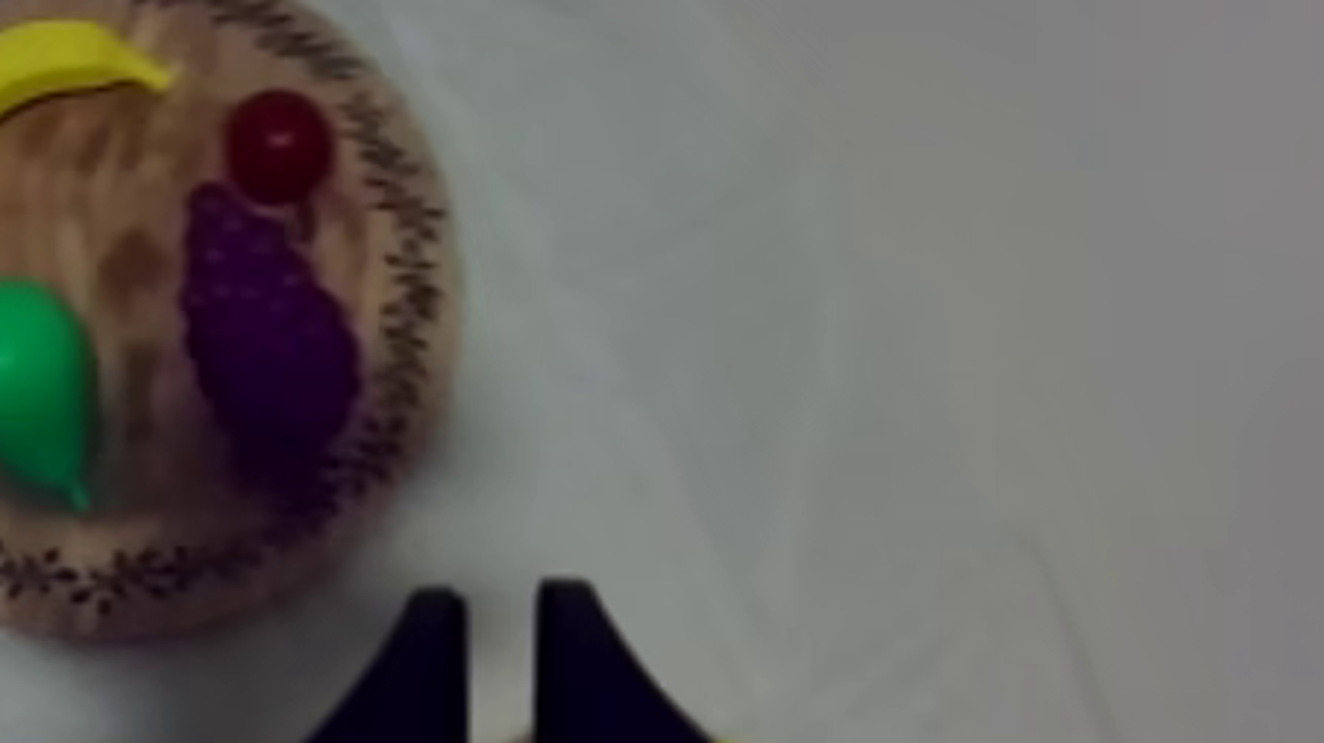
how far apart the green toy pear near <10, 336> and the small red fruit near <277, 124>
Give it in centimeters. Reply in plain English. Straight-line distance, the green toy pear near <10, 336> to the small red fruit near <277, 124>: 13.6 centimeters.
Let's figure out how wide the small red fruit is. Give it in centimeters. Reply in plain English. The true width of the small red fruit is 4.4 centimeters.
